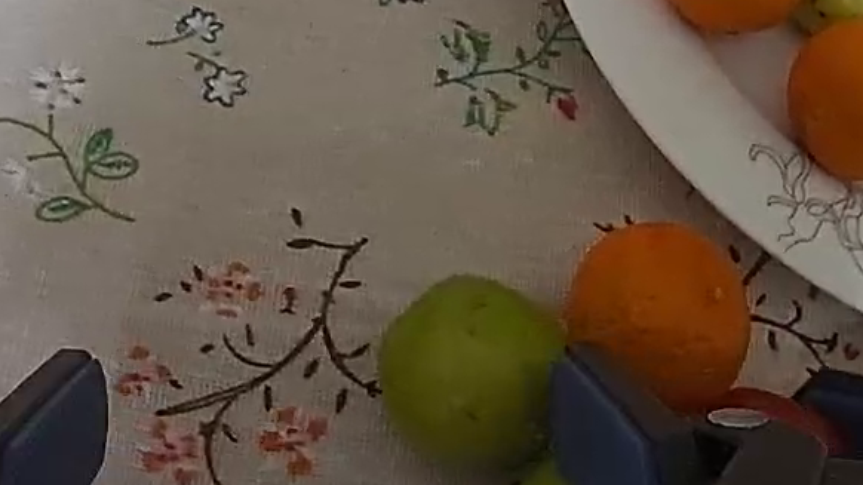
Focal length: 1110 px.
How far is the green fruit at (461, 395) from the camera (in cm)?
17.8
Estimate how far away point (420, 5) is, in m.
0.239
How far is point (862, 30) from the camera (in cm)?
20.5
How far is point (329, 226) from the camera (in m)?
0.206
